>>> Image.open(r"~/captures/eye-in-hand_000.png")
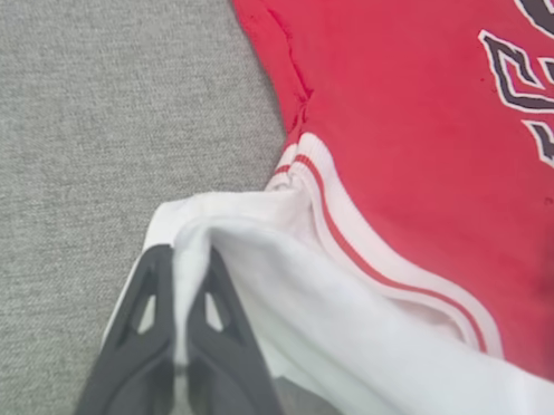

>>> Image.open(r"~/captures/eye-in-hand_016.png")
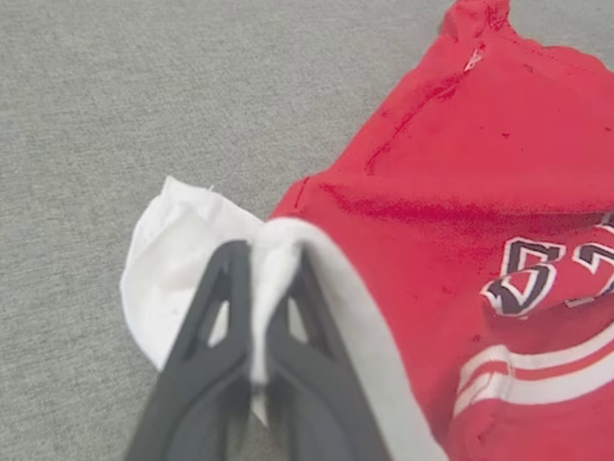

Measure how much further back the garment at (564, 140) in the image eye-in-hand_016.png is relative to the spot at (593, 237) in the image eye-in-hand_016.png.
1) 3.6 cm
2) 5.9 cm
2
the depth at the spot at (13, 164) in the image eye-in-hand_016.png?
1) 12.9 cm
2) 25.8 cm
2
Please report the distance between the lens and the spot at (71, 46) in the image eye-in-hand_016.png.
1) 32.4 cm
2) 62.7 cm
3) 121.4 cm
1
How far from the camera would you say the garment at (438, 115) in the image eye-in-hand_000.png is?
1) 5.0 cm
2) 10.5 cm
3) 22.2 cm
3
